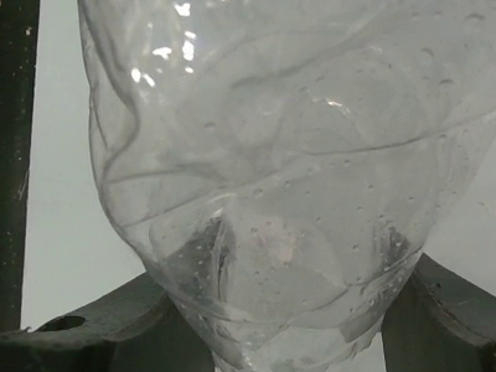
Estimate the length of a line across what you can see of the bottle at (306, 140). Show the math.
True size ≈ 27.3 cm
Edge pixels: (91, 140), (491, 140)
Size in the image = 491 - 91 = 400 px
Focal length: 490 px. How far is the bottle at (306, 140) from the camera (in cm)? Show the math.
Distance = focal length · true size / size in the image = 490 · 27.3 / 400 = 33.4 cm
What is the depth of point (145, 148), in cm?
29.1
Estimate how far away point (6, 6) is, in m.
0.298
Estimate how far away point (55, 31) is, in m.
0.298
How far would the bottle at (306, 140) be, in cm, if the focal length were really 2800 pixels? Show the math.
Distance = focal length · true size / size in the image = 2800 · 27.3 / 400 = 191.1 cm
